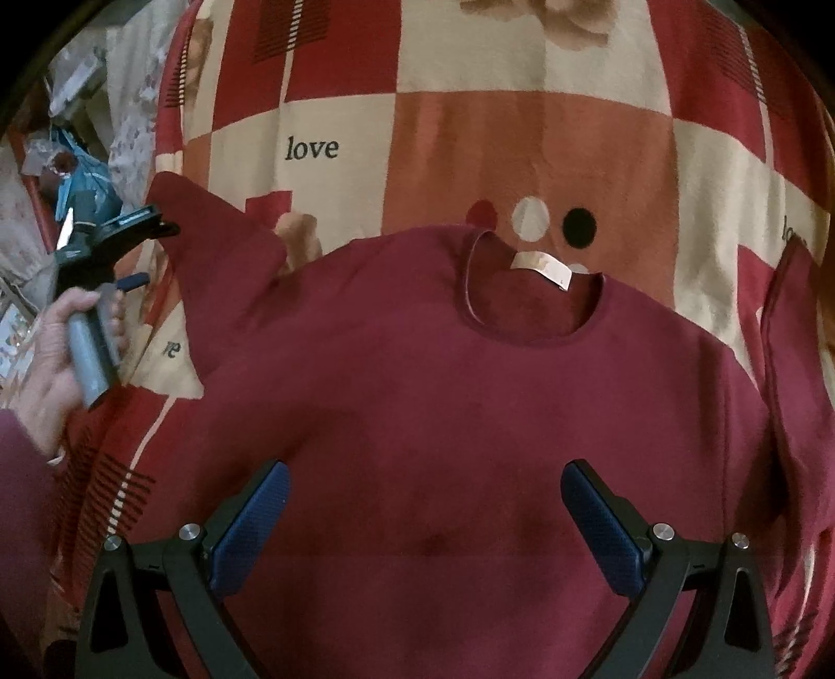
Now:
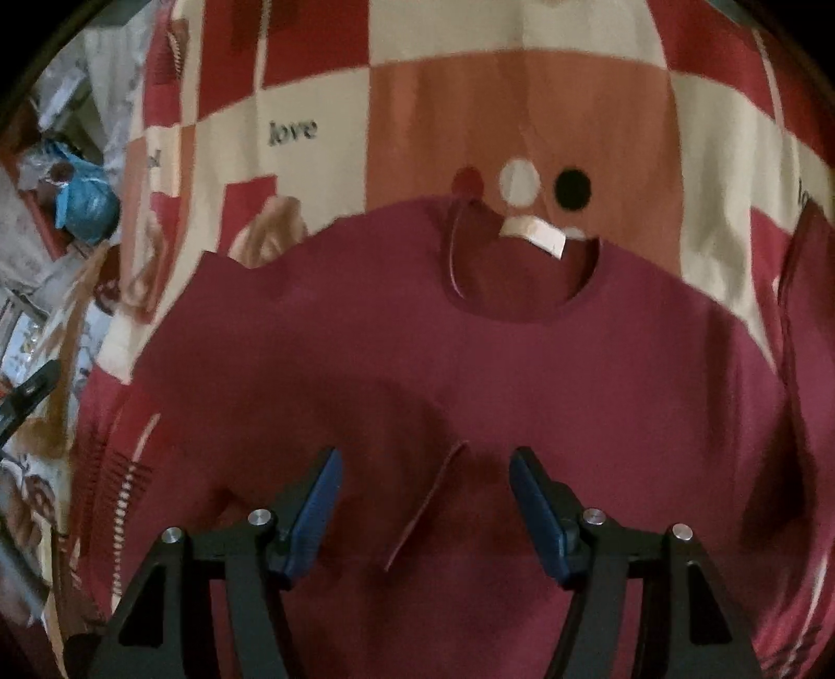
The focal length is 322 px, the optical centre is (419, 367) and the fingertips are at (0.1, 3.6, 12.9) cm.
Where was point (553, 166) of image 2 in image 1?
[563, 205]
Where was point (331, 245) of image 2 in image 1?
[346, 265]
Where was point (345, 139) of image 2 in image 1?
[366, 162]
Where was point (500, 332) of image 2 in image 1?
[512, 358]
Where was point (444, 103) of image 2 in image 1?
[464, 136]
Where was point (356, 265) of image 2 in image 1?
[372, 287]
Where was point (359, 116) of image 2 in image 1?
[382, 140]
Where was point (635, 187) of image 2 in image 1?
[635, 227]
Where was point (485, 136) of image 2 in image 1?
[501, 172]
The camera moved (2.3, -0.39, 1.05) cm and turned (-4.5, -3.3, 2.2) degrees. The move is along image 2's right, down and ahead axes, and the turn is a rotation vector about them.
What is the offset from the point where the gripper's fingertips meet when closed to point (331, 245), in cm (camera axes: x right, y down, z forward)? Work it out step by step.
In image 1: (346, 265)
Lens distortion: too large to triangulate
Estimated depth ~ 25.1 cm
Right of the camera ~ -7.5 cm
Down from the camera ~ -10.3 cm
Offset = (right, down, depth) - fingertips = (-7.5, -10.3, 25.1) - (0.1, 3.6, 12.9) = (-7.6, -13.9, 12.2) cm
Between the fingers? no
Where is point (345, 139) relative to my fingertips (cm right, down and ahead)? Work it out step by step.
In image 1: (366, 162)
Lens distortion: too large to triangulate
Estimated depth ~ 22.3 cm
Right of the camera ~ -6.5 cm
Down from the camera ~ -19.8 cm
Offset = (right, down, depth) - fingertips = (-6.5, -19.8, 22.3) - (0.1, 3.6, 12.9) = (-6.6, -23.4, 9.4) cm
Between the fingers? no
